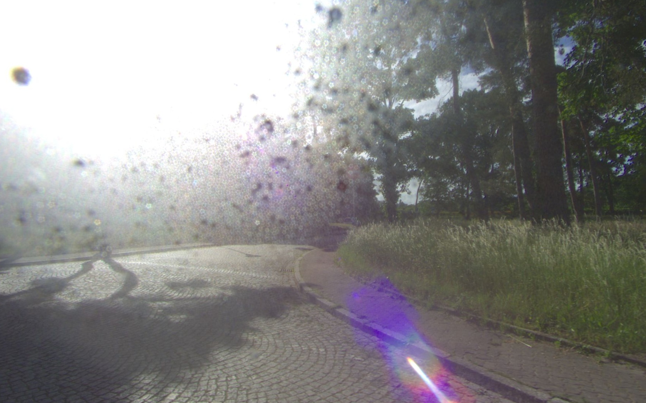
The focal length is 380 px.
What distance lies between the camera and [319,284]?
8.32 metres

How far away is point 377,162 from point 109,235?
544 inches

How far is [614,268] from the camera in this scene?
5130mm

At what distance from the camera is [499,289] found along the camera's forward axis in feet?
18.7

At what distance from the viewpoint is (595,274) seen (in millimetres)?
5294

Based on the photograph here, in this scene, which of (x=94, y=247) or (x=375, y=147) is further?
(x=375, y=147)

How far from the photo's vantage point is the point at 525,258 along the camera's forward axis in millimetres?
6100

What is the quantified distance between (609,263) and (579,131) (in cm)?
4379

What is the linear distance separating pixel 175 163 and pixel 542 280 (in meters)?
40.0

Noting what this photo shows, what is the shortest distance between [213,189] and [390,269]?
35659 mm

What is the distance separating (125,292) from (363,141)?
1259 cm

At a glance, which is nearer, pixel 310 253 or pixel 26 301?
pixel 26 301

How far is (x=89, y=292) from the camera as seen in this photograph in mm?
7519

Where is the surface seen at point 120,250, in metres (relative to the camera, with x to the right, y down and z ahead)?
(-8.99, 2.10, 16.36)

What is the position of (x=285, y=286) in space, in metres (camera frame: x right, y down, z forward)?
(-0.88, 1.91, 8.75)

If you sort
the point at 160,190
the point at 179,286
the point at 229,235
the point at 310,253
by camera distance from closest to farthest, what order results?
the point at 179,286, the point at 310,253, the point at 229,235, the point at 160,190

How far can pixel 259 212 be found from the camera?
1907 inches

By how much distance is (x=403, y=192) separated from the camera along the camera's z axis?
17694mm

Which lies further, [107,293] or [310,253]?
[310,253]

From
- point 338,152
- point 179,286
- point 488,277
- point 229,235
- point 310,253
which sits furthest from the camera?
point 229,235

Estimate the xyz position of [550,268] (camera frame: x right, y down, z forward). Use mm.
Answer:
(3411, 979, 5727)

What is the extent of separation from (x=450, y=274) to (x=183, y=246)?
15475 millimetres

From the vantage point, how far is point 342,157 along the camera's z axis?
21.7 m
